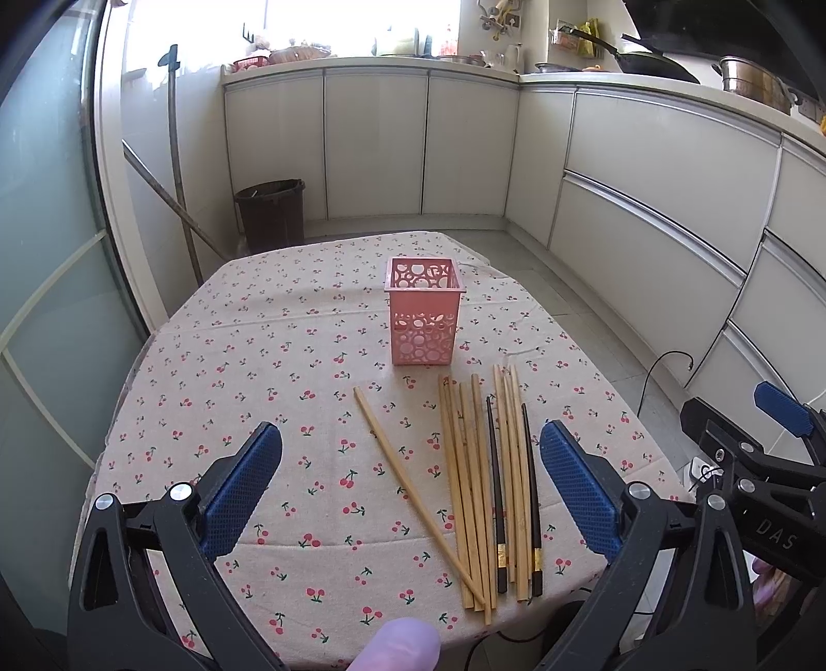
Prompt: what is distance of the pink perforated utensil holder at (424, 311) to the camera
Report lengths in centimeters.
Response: 31.5 centimeters

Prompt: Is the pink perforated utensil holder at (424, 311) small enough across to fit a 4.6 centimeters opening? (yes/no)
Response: no

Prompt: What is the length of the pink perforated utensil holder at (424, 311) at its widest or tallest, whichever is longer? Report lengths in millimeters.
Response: 123 millimeters

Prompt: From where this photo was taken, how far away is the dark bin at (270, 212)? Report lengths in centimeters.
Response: 91.2 centimeters

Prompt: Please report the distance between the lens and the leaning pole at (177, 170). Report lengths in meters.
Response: 0.493 meters

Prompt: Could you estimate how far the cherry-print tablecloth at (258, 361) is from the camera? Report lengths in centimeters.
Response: 35.4 centimeters

